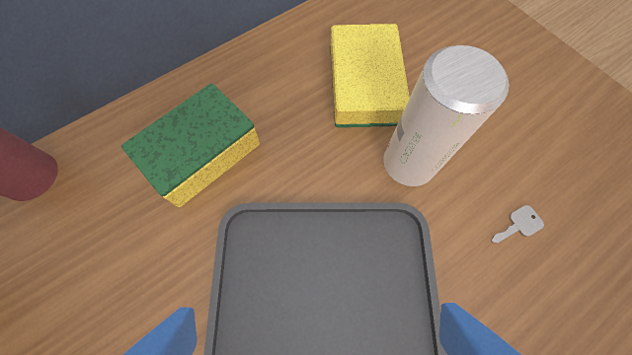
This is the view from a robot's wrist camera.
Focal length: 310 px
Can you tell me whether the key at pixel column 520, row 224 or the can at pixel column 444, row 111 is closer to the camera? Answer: The can
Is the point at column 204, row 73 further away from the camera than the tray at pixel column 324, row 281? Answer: Yes
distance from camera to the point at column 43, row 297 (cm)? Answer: About 27 centimetres
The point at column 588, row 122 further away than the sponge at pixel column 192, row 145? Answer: Yes
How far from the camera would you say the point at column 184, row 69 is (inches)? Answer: About 14 inches
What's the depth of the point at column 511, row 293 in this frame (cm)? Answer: About 27 centimetres
